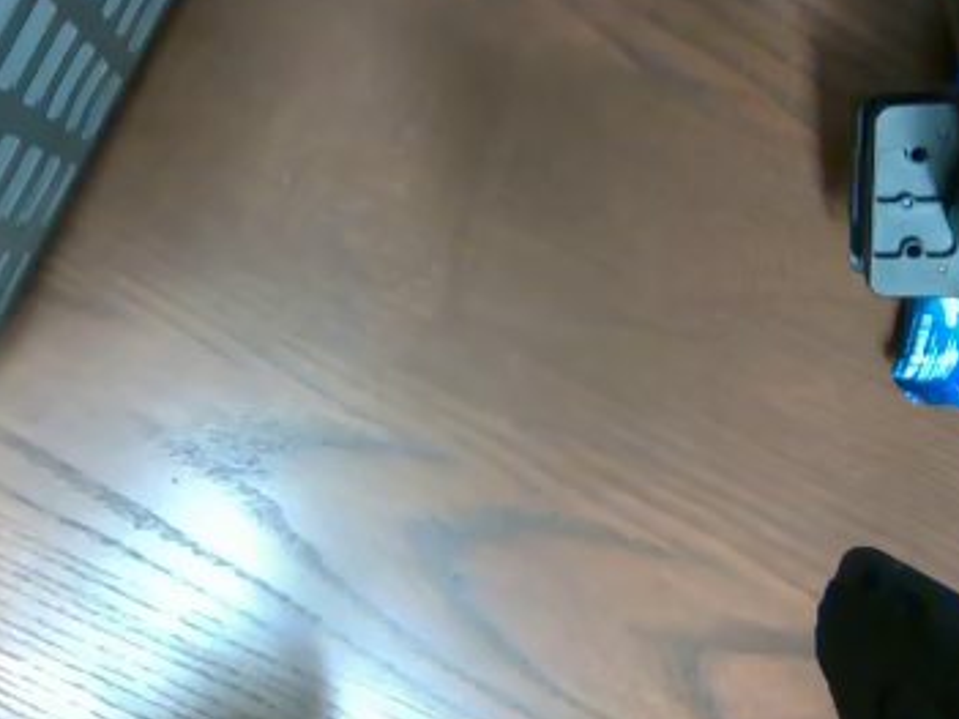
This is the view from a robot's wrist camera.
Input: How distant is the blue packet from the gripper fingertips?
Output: 0.338m
